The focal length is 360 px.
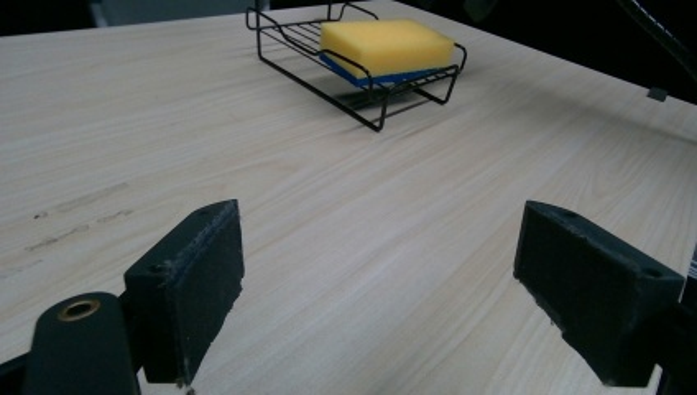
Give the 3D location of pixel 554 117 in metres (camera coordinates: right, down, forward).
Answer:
(0.230, -0.090, 0.397)

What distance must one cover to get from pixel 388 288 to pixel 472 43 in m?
0.495

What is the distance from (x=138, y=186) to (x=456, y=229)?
8.48 inches

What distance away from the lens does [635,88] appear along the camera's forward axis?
502mm

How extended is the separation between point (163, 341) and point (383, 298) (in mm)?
144

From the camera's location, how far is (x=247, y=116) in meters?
0.320

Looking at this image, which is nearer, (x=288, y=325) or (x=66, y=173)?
(x=288, y=325)

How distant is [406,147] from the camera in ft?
1.029

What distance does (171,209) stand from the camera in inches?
8.88

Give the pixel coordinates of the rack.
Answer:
(286, 45)

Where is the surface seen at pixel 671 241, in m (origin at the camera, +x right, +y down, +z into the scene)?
(0.239, 0.032, 0.262)

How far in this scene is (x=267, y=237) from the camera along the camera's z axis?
21.8 cm

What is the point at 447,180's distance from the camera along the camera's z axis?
0.935 feet

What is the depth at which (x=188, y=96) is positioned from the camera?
334 mm

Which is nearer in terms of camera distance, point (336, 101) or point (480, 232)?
point (480, 232)

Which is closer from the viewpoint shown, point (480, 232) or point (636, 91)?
point (480, 232)

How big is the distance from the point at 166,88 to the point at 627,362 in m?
0.381

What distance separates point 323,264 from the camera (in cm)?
20.9

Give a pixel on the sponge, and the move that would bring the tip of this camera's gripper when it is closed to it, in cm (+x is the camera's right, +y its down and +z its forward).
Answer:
(387, 45), offset (2.4, -13.9, 19.5)
